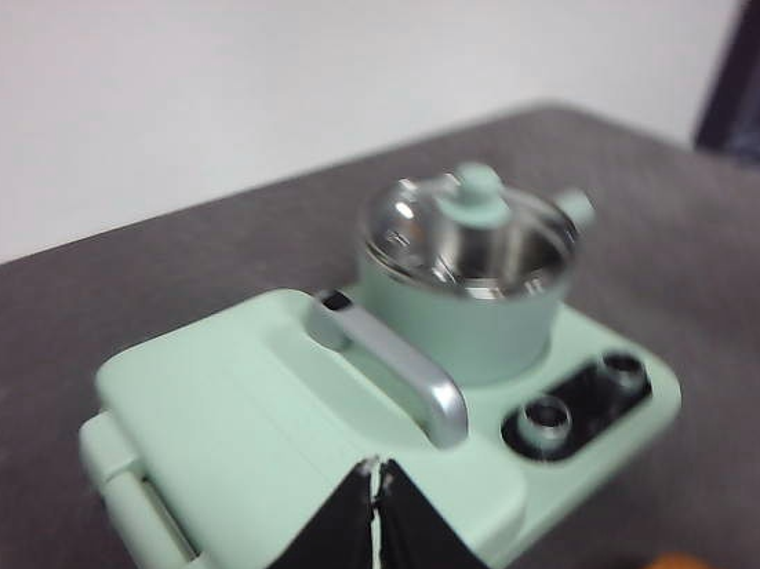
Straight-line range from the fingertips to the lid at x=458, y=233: 33.4 centimeters.
